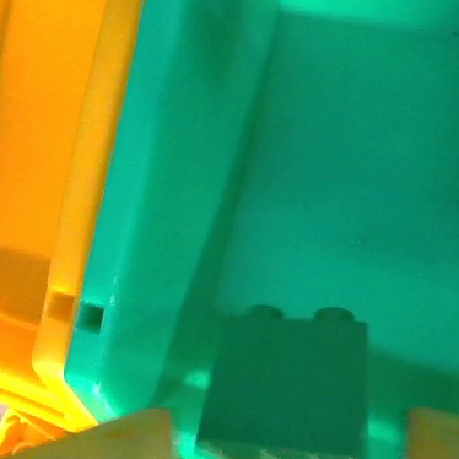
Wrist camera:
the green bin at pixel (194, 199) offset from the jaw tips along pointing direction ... 0.067 m
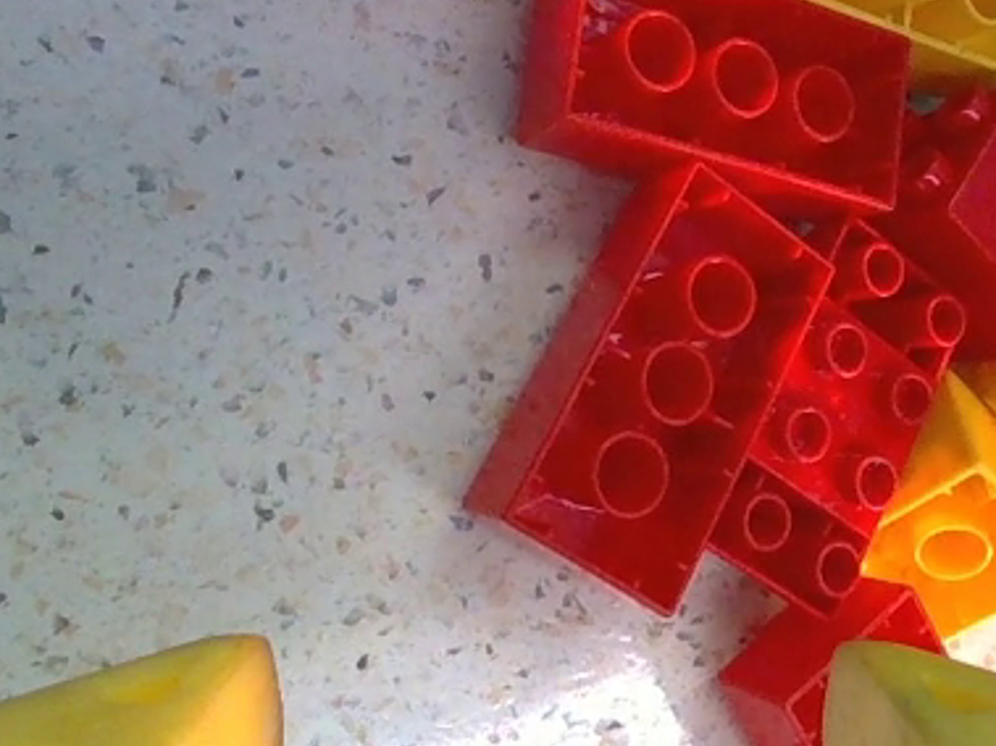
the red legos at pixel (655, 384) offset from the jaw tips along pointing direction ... 0.073 m
